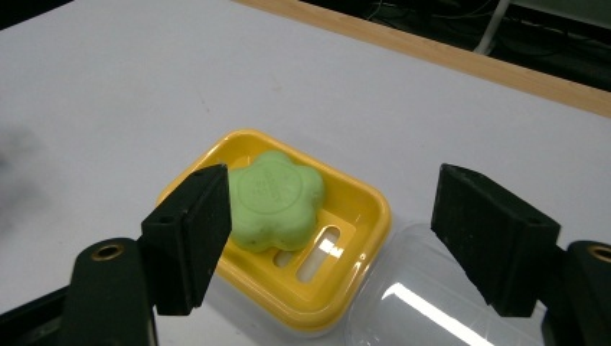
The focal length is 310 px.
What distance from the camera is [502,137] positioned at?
0.27 meters

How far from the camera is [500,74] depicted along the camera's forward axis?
0.33m

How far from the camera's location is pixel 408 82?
313 millimetres

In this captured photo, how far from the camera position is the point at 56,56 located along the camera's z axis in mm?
356

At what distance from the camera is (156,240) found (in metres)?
0.07

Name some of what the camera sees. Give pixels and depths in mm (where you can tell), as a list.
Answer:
- yellow soap dish (360, 209): 201 mm
- clear plastic lid (424, 303)
- green flower-shaped soap (274, 198): 179 mm

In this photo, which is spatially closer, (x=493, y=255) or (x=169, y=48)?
(x=493, y=255)

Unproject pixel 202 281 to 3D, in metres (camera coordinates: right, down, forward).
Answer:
(-0.025, 0.026, 0.075)

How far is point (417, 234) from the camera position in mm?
211

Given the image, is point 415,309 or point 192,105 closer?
point 415,309

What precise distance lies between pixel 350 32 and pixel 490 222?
0.36 meters

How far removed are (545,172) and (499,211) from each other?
0.731 ft

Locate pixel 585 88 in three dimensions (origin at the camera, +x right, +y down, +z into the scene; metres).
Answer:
(0.282, -0.084, 0.313)

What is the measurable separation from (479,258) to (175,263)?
73mm

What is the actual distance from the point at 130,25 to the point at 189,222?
1.410 feet

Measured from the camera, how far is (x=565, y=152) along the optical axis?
25.4 cm

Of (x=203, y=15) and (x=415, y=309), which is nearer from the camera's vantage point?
(x=415, y=309)

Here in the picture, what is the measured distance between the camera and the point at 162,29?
1.269ft
